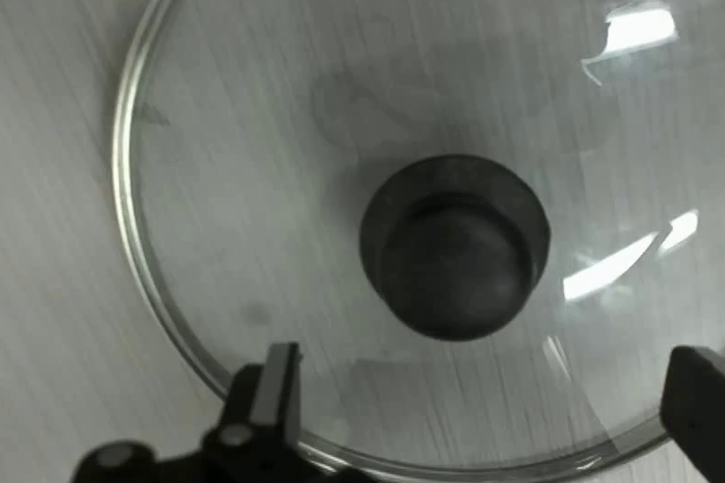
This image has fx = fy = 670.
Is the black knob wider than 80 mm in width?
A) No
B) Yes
A) No
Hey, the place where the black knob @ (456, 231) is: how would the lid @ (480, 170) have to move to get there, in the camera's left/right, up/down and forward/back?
9 mm to the left, 20 mm down, 10 mm back
